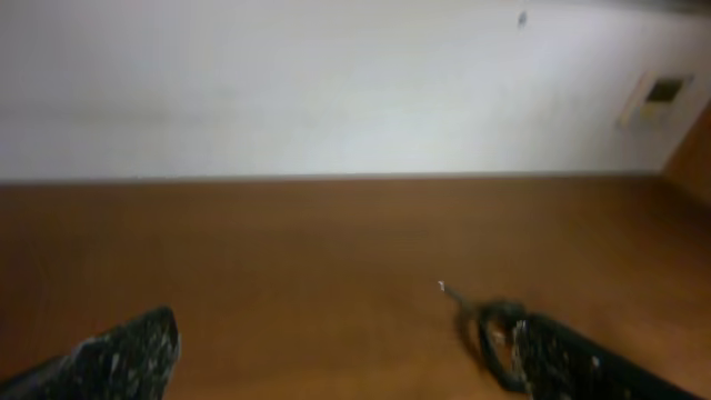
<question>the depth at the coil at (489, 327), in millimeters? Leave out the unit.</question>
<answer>499</answer>
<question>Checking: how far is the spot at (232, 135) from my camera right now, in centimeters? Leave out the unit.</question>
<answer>67.0</answer>
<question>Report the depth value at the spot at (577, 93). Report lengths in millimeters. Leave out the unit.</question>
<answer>773</answer>
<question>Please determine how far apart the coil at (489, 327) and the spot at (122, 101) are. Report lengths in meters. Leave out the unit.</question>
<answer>0.674</answer>
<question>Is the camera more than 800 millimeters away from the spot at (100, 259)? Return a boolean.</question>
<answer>false</answer>
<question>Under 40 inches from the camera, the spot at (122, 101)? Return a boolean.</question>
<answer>true</answer>
